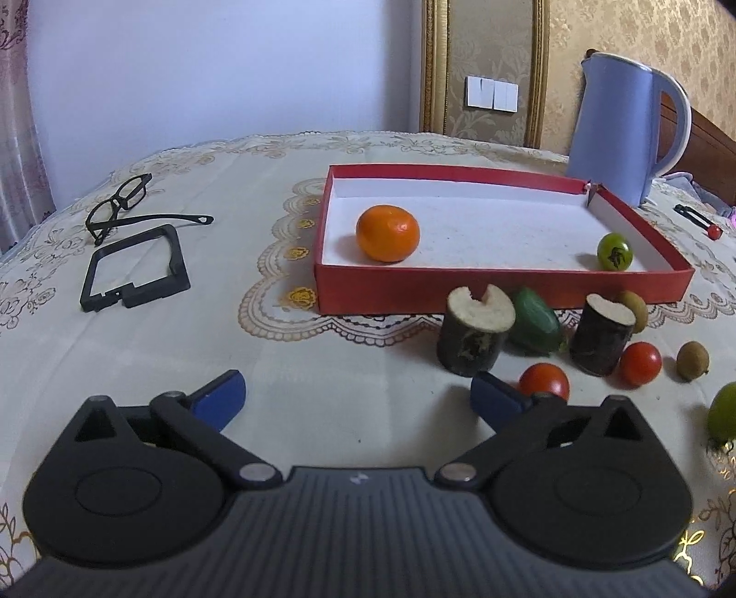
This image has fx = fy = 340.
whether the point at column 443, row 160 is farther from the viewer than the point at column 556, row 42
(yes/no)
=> No
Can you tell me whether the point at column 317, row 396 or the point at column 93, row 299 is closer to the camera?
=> The point at column 317, row 396
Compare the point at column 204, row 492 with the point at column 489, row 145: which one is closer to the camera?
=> The point at column 204, row 492
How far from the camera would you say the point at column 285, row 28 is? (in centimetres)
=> About 69.4 centimetres
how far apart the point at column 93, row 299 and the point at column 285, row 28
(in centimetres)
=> About 85.8 centimetres
